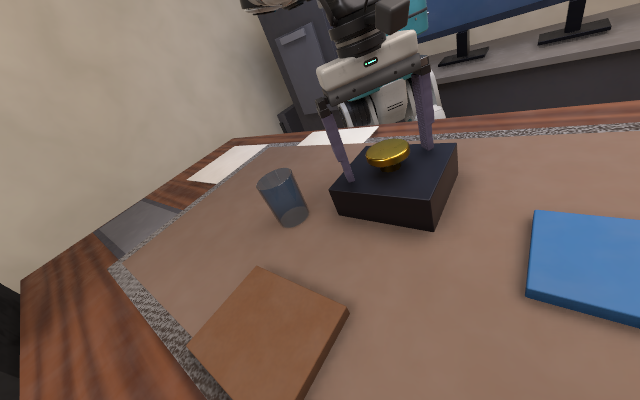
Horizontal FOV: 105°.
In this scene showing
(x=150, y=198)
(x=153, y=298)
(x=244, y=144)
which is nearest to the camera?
(x=153, y=298)

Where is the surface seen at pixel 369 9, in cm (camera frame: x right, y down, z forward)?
(5.7, -21.8, 28.3)

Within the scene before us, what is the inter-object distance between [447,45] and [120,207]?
320.4cm

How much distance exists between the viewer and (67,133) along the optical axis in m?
1.39

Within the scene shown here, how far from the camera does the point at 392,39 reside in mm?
306

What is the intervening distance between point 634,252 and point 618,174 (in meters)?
0.15

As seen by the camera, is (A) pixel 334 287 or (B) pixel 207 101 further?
(B) pixel 207 101

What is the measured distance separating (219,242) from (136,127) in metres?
1.58

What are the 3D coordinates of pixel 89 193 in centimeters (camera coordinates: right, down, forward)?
(-138.7, -3.9, 148.7)

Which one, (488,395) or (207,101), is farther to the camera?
(207,101)

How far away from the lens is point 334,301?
30.6cm

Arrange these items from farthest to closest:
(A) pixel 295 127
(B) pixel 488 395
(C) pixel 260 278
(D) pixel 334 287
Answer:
(A) pixel 295 127 > (C) pixel 260 278 > (D) pixel 334 287 > (B) pixel 488 395

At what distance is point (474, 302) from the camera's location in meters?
0.27

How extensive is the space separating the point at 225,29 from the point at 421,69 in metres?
2.25

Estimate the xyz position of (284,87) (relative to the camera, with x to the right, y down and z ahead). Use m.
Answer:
(-0.364, -1.155, 2.536)

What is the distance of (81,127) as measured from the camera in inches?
56.30

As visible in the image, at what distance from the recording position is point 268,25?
169.6 centimetres

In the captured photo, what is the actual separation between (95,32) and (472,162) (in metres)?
2.07

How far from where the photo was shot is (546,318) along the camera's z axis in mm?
233

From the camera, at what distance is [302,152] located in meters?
0.77

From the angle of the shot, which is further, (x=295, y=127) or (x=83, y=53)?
(x=295, y=127)

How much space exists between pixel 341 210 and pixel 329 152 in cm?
29.3

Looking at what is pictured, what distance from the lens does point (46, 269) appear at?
0.79 m
